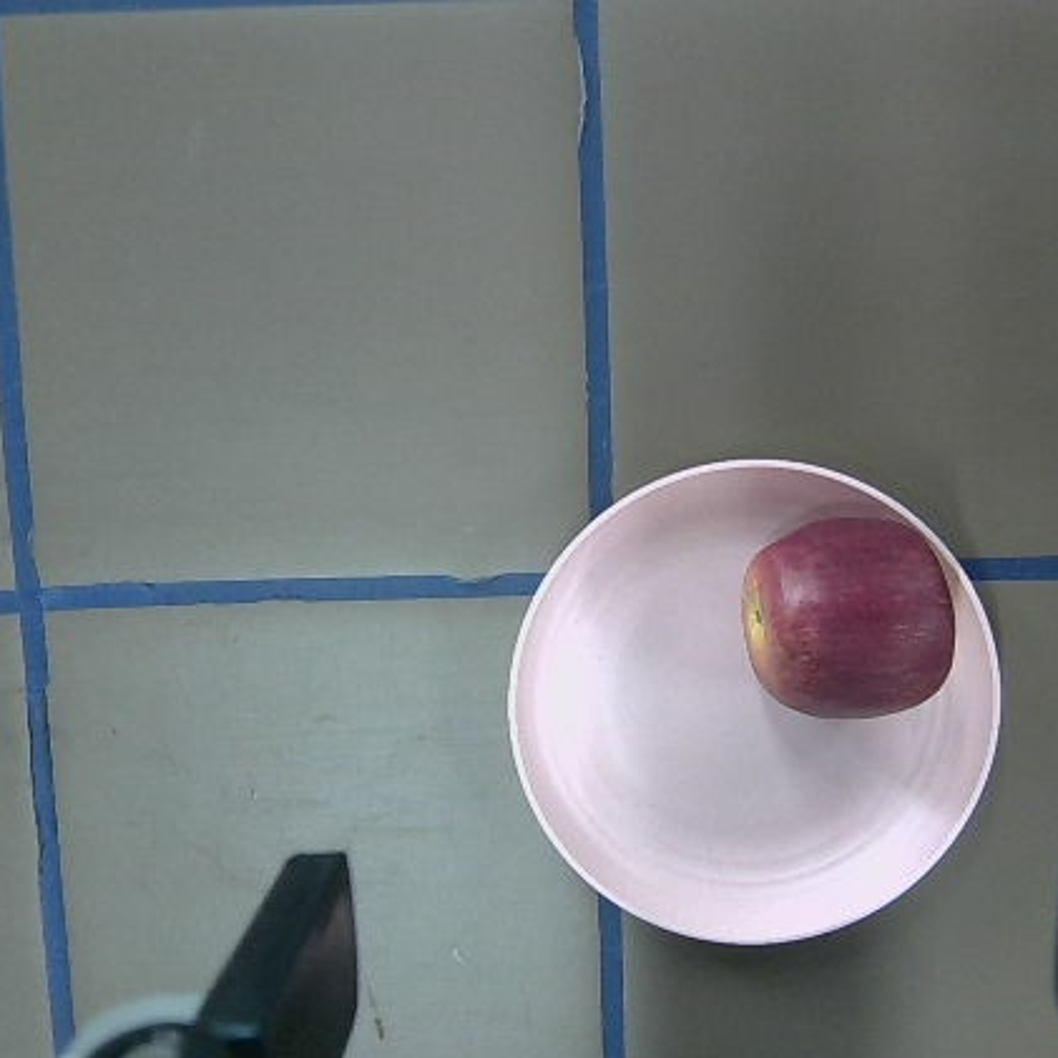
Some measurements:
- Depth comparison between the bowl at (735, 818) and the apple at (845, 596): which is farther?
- the bowl
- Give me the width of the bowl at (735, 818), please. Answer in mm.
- 197 millimetres
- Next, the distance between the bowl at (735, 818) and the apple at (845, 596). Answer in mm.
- 129 millimetres
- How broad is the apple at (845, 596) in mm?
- 76 millimetres
